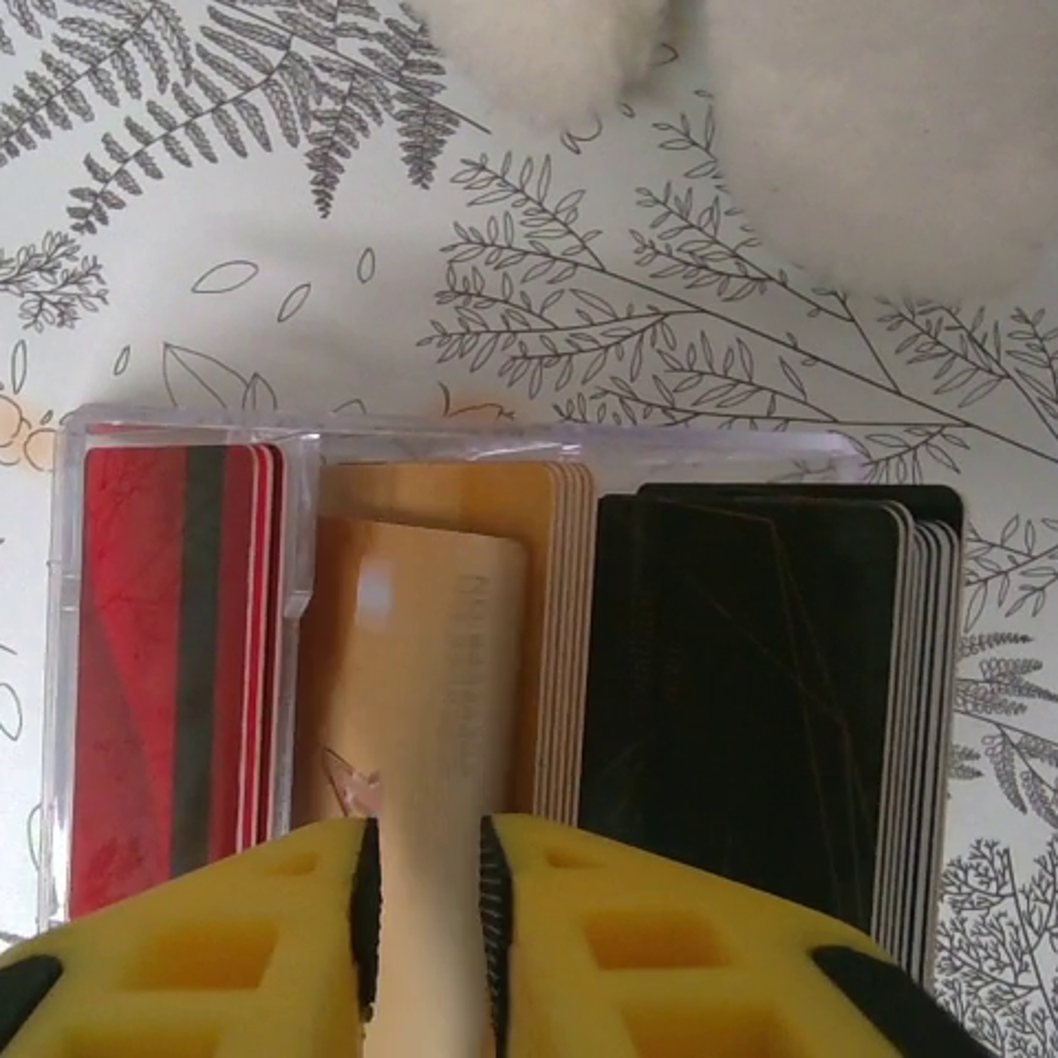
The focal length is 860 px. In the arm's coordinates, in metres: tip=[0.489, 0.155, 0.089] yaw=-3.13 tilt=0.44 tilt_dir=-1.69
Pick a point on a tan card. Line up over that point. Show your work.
Tan card: pixel (426, 640)
Where the gripper would land: (422, 808)
Error right in the picture ≈ 0.001 m
Error up in the picture ≈ 0.021 m
Picture right, in the arm's axes = (cos(yaw), sin(yaw)) = (cos(-3.13), sin(-3.13)) = (-1.000, -0.012)
Picture up, in the arm's axes = (-sin(yaw), cos(yaw)) = (0.012, -1.000)
Move = error right * picture right + error up * picture up = 0.001 * (-1.000, -0.012) + 0.021 * (0.012, -1.000) = (-0.001, -0.021) m
Target = tip + move = (0.489, 0.155) + (-0.001, -0.021) = (0.488, 0.134) m
Length of the move = sqrt((-0.001)^2 + (-0.021)^2) = 0.021 m
Already lined up (within 0.02 m)? 0.021 >= 0.02, so no
